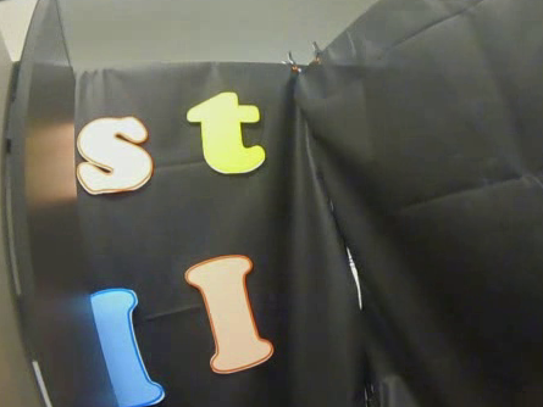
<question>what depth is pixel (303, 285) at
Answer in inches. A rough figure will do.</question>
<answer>39</answer>
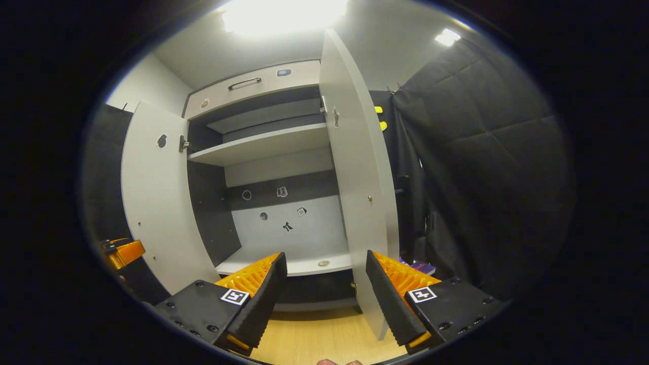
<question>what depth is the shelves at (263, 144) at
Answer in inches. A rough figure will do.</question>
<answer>17</answer>
